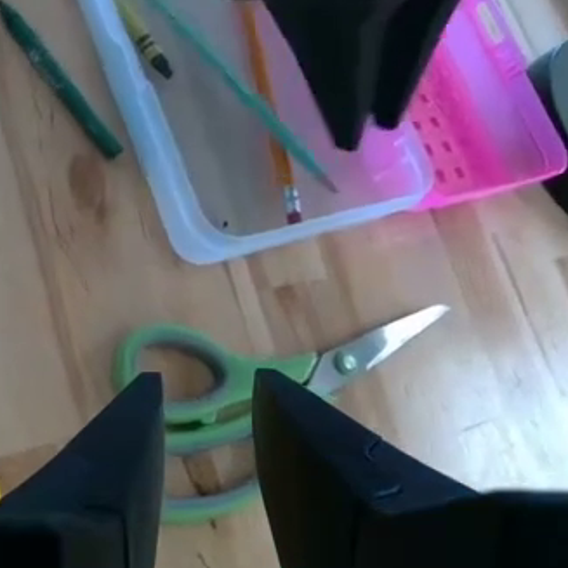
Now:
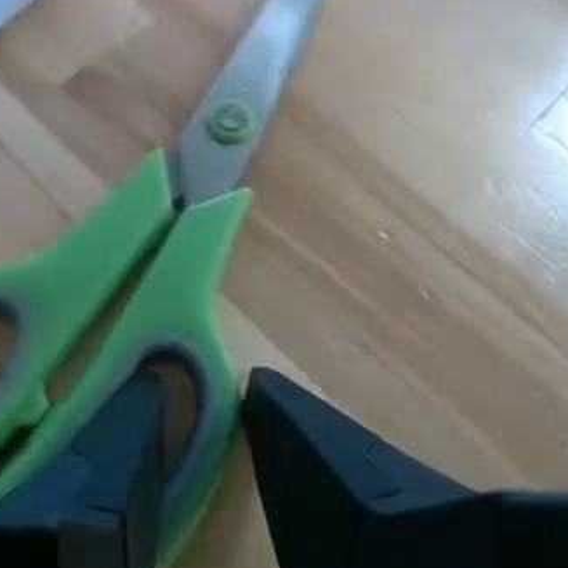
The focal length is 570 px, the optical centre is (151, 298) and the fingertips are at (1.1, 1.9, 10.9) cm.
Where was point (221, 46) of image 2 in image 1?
[356, 325]
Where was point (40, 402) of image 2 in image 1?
[212, 418]
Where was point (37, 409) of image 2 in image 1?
[210, 419]
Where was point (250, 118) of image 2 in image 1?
[356, 368]
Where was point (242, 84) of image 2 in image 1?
[360, 351]
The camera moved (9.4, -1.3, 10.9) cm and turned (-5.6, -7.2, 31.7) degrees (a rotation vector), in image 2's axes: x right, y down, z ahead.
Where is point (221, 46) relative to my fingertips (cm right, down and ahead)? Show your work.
Match in image 1: (356, 325)
Lens distortion: small
Corrected for the turn = (356, 325) rotated by (5.6, 7.2, -31.7) degrees = (407, 133)
Parallax in x = 407 - 221 = 186 px
Pixels from centre = 407 - 151 = 256 px
Depth = (focal length * move right - pixels from centre * move ahead) / parallax = (570 * 9.4 - 256 * 10.9) / 186 = (5358 - 2790.4) / 186 = 2567.6 / 186 = 13.8 cm
Right of the camera = (x - centre x) * depth / focal length = (221 - 151) * 13.8 / 570 = 1.7 cm
Down from the camera = (y - centre y) * depth / focal length = (46 - 298) * 13.8 / 570 = -6.1 cm
From the fingertips = (right, down, depth) - fingertips = (1.7, -6.1, 13.8) - (1.1, 1.9, 10.9) = (0.6, -8.0, 2.9) cm
Between the fingers? no
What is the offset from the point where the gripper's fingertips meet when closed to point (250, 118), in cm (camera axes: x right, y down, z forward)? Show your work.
Match in image 1: (356, 368)
Lens distortion: small
Corrected for the turn = (356, 368) rotated by (5.6, 7.2, -31.7) degrees = (430, 172)
Parallax in x = 430 - 250 = 180 px
Pixels from centre = 430 - 151 = 279 px
Depth = (focal length * move right - pixels from centre * move ahead) / parallax = (570 * 9.4 - 279 * 10.9) / 180 = (5358 - 3041.1) / 180 = 2316.9 / 180 = 12.9 cm
Right of the camera = (x - centre x) * depth / focal length = (250 - 151) * 12.9 / 570 = 2.2 cm
Down from the camera = (y - centre y) * depth / focal length = (118 - 298) * 12.9 / 570 = -4.1 cm
From the fingertips = (right, down, depth) - fingertips = (2.2, -4.1, 12.9) - (1.1, 1.9, 10.9) = (1.1, -6.0, 2.0) cm
Between the fingers? no
